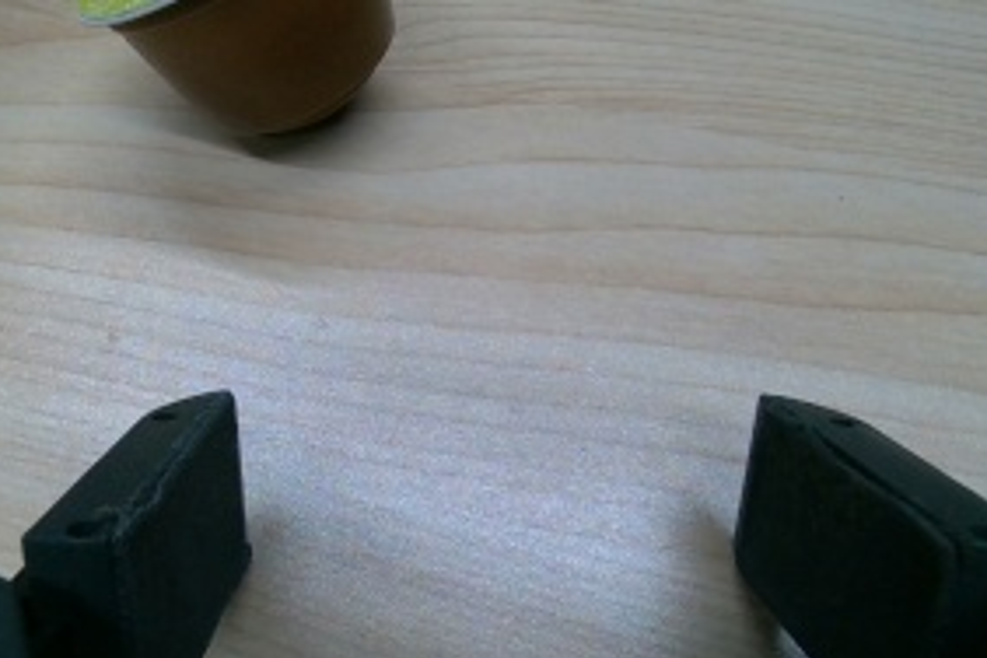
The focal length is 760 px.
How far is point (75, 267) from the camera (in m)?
0.128
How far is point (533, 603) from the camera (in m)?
0.101
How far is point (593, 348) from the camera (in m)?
0.120
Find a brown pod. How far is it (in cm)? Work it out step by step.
Pixel: (267, 61)
Opposite edges: (152, 66), (376, 66)
Size in the image = 376 − 152 = 224 px
Actual size ≈ 3.7 cm
Depth = focal length × actual size ÷ size in the image = 760 × 3.7 ÷ 224 = 12.6 cm
